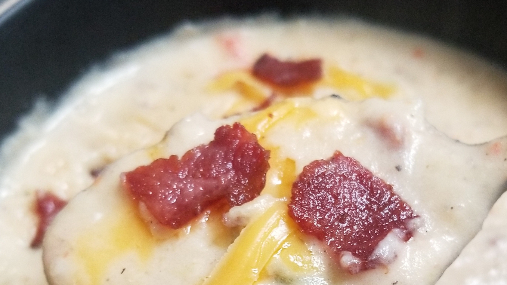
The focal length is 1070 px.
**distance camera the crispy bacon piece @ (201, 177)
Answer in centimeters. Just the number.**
15

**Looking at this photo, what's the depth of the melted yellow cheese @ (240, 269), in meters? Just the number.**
0.14

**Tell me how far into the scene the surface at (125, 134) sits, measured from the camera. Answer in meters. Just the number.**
0.21

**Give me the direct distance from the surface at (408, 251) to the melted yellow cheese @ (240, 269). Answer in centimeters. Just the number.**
2

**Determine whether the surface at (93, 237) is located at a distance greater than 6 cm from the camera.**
yes

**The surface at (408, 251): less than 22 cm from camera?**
yes

